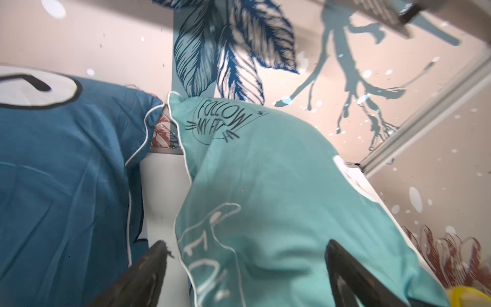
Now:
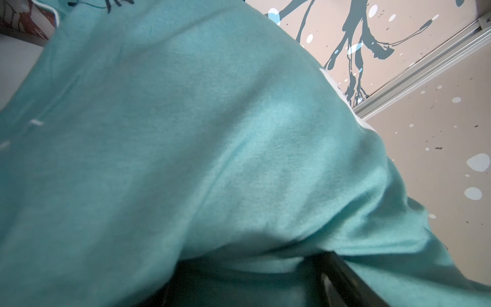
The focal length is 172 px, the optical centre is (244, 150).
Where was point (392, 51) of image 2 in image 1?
[404, 90]
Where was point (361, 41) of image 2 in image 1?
[367, 93]
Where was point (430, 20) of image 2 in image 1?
[432, 62]
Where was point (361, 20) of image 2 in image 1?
[359, 81]
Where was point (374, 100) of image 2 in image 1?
[407, 129]
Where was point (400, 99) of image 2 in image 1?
[435, 126]
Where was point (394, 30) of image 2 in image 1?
[397, 78]
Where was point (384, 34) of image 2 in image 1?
[388, 83]
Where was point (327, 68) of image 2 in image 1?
[343, 117]
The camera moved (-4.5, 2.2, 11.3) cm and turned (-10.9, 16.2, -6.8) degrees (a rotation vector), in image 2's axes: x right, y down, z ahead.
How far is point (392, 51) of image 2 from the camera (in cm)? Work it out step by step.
Match in image 1: (404, 90)
Lens distortion: small, but non-square pixels can throw off triangulation
Estimated depth: about 38.8 cm
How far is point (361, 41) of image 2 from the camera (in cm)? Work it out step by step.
Match in image 1: (367, 93)
Lens distortion: small, but non-square pixels can throw off triangulation
Estimated depth: about 35.4 cm
